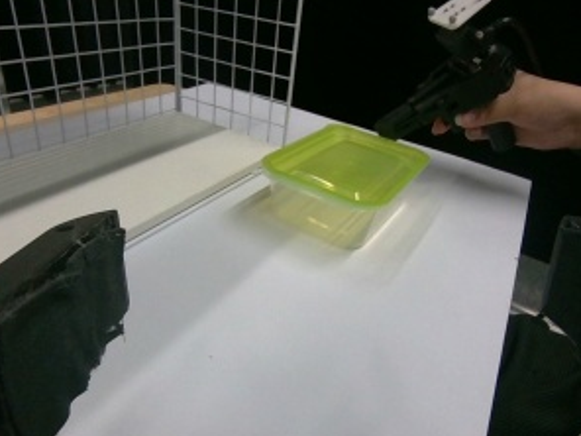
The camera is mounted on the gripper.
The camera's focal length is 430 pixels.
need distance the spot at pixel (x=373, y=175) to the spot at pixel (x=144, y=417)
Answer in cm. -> 26.4 centimetres
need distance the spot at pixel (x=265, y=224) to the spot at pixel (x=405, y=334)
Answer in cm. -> 14.7 centimetres
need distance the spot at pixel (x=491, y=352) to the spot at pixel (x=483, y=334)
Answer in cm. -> 1.5 centimetres
